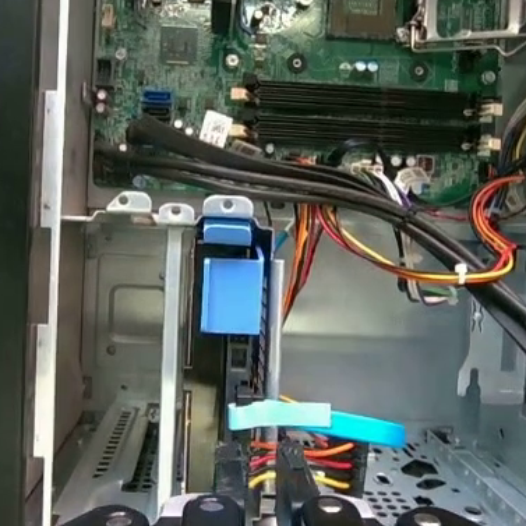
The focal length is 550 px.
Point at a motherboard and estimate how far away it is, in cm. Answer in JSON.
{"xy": [276, 29], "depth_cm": 33.0}
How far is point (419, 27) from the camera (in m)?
0.330
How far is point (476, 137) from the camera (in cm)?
32.5
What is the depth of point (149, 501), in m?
0.221
